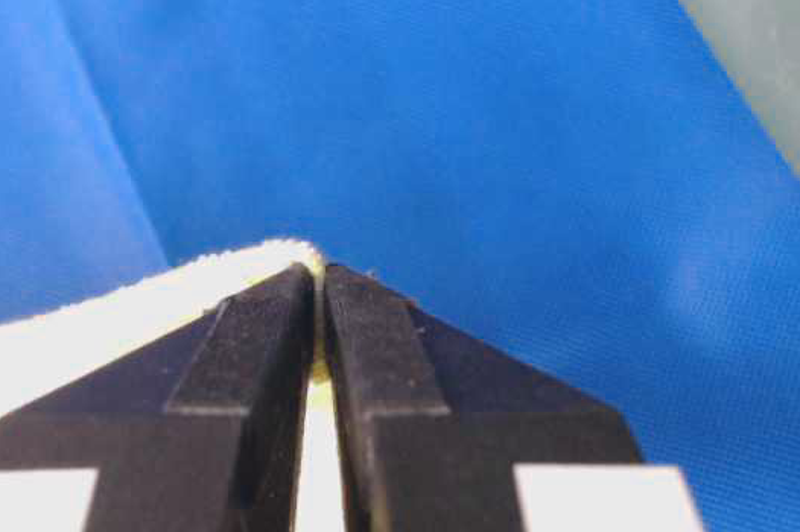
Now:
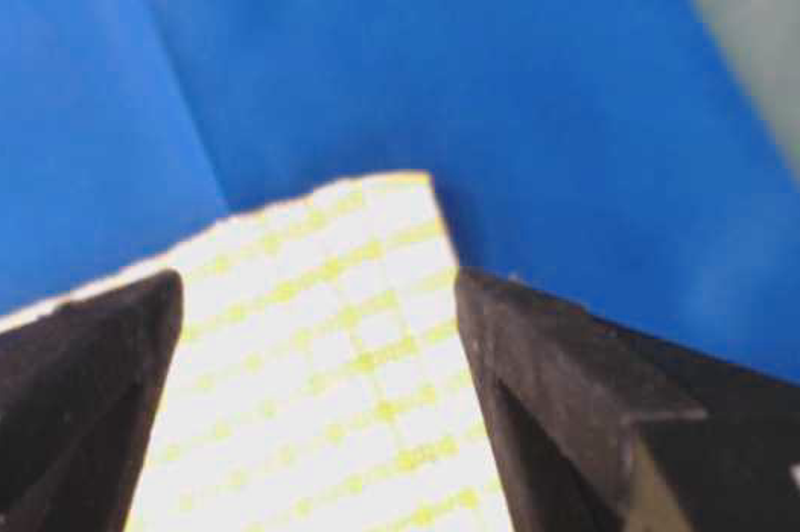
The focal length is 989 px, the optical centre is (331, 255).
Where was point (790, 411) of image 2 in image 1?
on the gripper
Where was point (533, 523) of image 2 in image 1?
on the gripper
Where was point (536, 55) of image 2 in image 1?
[482, 35]
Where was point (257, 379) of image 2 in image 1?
hidden
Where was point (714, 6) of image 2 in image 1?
out of view
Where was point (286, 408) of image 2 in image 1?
hidden
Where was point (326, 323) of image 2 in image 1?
hidden
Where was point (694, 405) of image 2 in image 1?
on the gripper
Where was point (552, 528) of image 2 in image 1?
on the gripper
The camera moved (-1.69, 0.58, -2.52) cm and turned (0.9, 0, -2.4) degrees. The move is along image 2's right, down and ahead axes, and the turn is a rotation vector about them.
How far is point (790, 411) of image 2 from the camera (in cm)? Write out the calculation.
Match in image 1: it moves with the camera, so can't triangulate
Depth by eye ≈ 8.8 cm
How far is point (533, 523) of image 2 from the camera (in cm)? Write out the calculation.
Match in image 1: it moves with the camera, so can't triangulate
Depth by eye ≈ 13.0 cm
